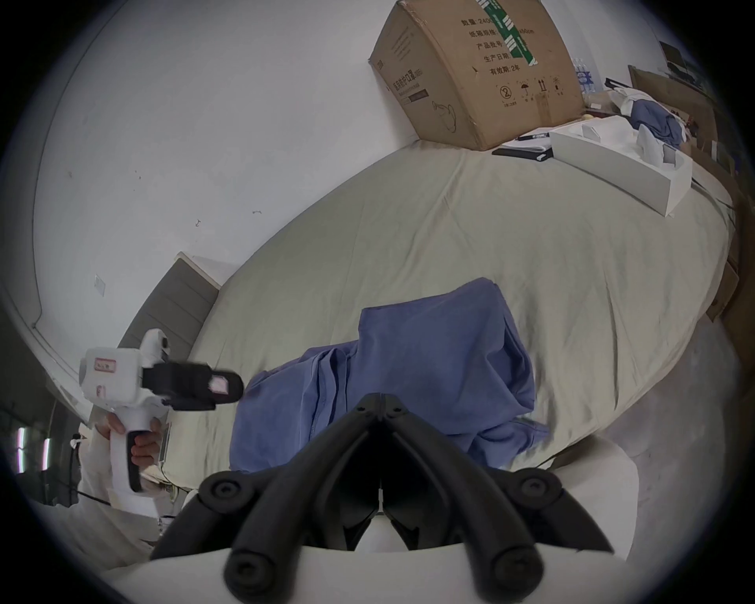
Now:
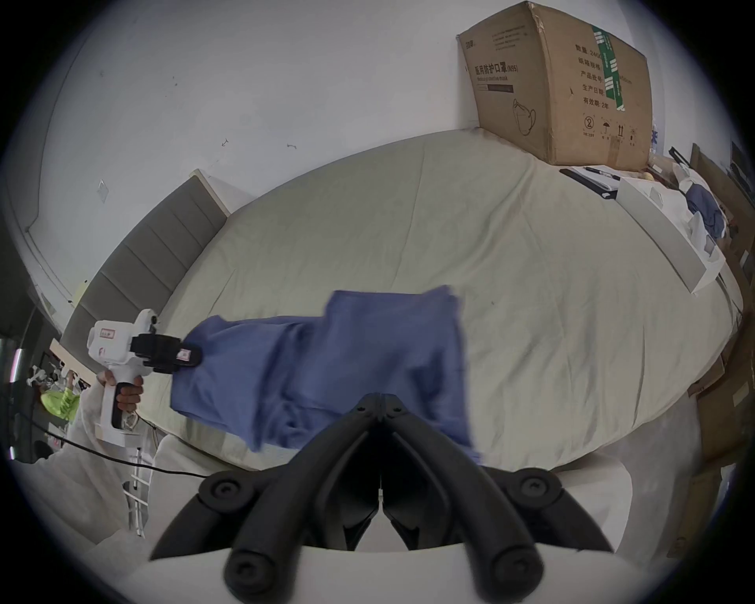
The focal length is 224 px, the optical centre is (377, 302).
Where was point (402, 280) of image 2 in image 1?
[342, 318]
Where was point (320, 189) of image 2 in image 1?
[286, 247]
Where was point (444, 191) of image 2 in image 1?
[380, 218]
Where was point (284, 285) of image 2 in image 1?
[261, 344]
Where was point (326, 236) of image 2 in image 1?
[289, 292]
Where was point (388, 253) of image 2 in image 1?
[332, 295]
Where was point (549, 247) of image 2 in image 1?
[477, 238]
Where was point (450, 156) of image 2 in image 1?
[389, 180]
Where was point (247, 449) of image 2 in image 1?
hidden
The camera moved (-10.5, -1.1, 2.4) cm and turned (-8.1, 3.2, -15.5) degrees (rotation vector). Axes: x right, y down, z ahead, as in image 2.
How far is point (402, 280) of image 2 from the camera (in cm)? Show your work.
In image 1: (342, 318)
Lens distortion: small
Without the rotation = (342, 318) rotated by (8.1, -3.2, 15.5) degrees = (330, 275)
Parallax in x = 330 − 402 = -72 px
Pixels from centre = 330 − 377 = -47 px
Depth = (focal length × move right − pixels from centre × move ahead) / parallax = (224 × (-10.5) − (-47) × 2.4) / (-72) = (-2352 − (-112.8)) / (-72) = -2239.2 / (-72) = 31.1 cm
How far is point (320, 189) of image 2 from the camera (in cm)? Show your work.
In image 1: (286, 247)
Lens distortion: too large to triangulate
Depth ≈ 69.8 cm
